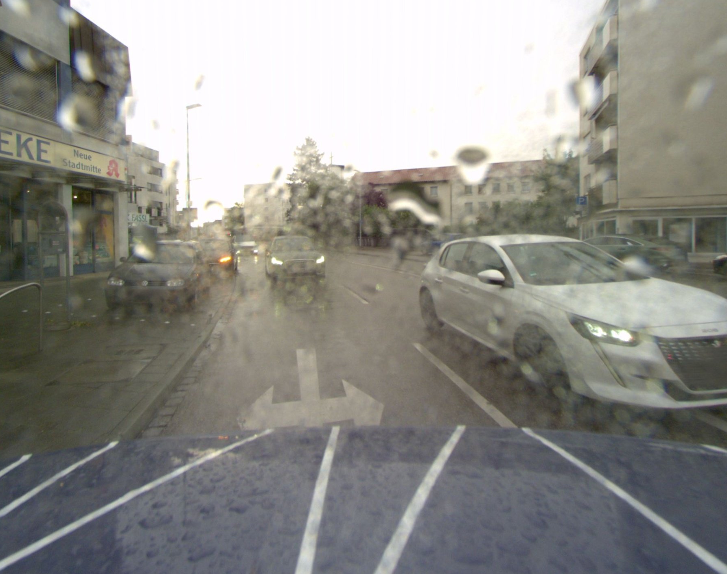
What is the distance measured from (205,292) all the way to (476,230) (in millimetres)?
30570

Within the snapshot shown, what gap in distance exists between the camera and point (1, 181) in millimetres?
9716

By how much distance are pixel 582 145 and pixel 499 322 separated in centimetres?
2876

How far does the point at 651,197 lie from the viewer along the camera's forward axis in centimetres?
1864

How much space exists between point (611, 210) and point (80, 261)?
2514 cm

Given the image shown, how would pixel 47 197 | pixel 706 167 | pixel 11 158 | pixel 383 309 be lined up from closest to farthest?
1. pixel 383 309
2. pixel 11 158
3. pixel 47 197
4. pixel 706 167

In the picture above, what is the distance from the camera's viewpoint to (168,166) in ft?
204

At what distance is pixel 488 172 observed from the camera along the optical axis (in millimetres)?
53675

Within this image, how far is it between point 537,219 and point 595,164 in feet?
37.7

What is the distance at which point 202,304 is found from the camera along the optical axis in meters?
9.06

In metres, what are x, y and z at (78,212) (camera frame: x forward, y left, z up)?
(13.48, 11.18, 2.89)

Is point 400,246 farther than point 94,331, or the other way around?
point 400,246

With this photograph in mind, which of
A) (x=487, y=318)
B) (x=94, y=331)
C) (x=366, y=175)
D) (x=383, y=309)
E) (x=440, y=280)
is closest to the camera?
(x=487, y=318)

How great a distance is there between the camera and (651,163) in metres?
18.4

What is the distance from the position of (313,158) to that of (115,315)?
5501 cm

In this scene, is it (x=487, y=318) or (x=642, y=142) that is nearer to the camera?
(x=487, y=318)

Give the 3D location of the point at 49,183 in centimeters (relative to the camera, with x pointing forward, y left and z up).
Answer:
(1047, 971, 316)

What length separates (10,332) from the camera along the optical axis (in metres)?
5.89

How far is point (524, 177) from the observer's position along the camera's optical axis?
51.8 metres

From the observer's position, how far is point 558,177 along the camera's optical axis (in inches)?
1315

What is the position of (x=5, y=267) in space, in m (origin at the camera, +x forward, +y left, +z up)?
(10.14, 10.53, 0.57)

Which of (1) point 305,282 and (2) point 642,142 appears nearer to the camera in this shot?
(1) point 305,282

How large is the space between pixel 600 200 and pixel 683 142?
4387mm
